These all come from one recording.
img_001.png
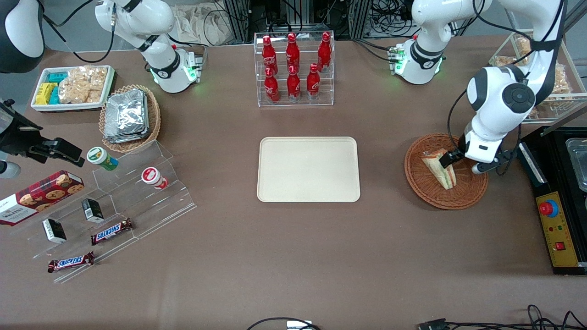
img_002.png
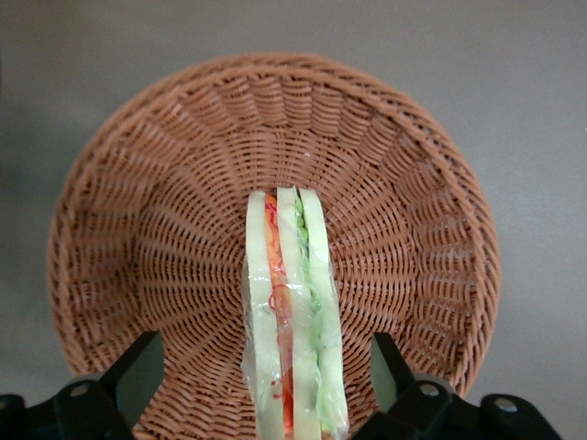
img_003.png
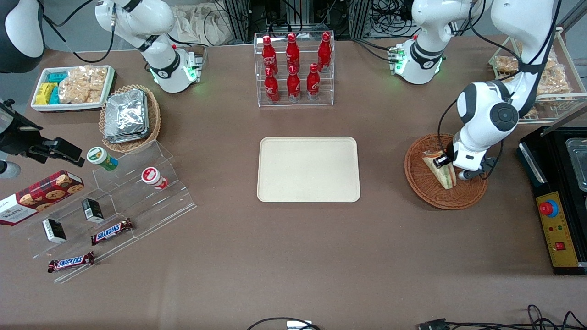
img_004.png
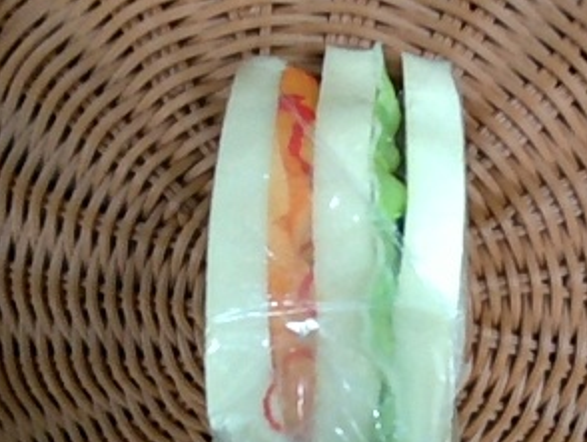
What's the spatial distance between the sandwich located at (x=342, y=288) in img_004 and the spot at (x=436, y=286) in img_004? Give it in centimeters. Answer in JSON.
{"answer_cm": 1.8}

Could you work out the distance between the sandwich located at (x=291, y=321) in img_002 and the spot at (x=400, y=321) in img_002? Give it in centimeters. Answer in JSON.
{"answer_cm": 11.6}

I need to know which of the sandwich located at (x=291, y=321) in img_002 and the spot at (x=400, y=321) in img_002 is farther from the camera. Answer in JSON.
{"answer": "spot at (x=400, y=321) in img_002"}

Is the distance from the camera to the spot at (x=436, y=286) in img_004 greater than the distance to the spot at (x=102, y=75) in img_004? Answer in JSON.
{"answer": false}

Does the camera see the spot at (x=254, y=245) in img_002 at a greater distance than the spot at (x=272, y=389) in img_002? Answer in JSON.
{"answer": true}

